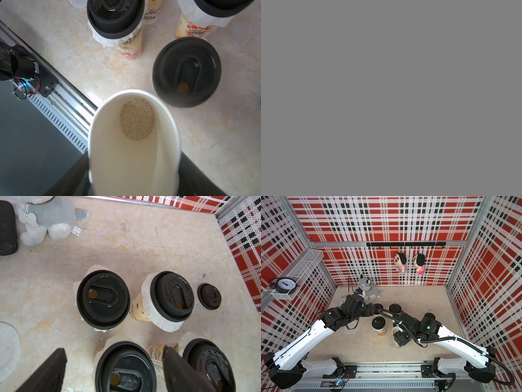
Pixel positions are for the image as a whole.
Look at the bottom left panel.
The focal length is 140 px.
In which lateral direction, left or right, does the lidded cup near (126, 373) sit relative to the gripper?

Right.

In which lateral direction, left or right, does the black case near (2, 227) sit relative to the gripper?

Left.

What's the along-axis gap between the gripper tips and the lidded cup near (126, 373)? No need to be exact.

5 centimetres.

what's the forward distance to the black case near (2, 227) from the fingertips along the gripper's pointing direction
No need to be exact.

32 centimetres.

